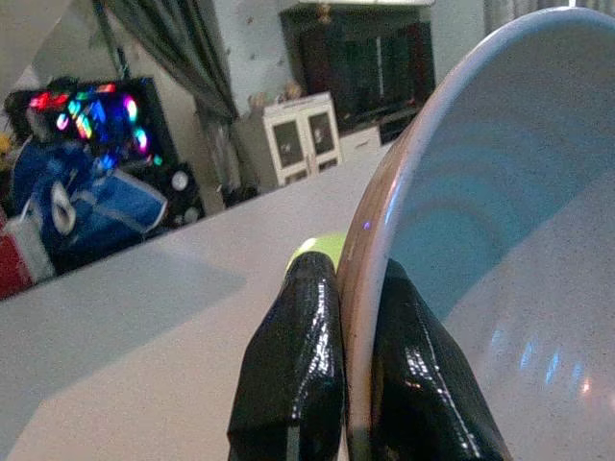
Q1. How much distance lies between point (576,259) and point (550,421), point to point? (Unit: millimetres)
A1. About 60 millimetres.

Q2. What is the true 3D distance from point (4,225) to point (528,39)? (Unit: millimetres)
A2. Close to 838 millimetres.

Q3. How much distance lies between point (66,145) and point (110,237), point to point? (Unit: millimetres)
A3. I'd say 217 millimetres.

Q4. depth of point (4,225)
(Unit: millimetres)
A4. I'd say 681 millimetres.

Q5. what depth is point (550,421) at
(Unit: millimetres)
A5. That's 141 millimetres.

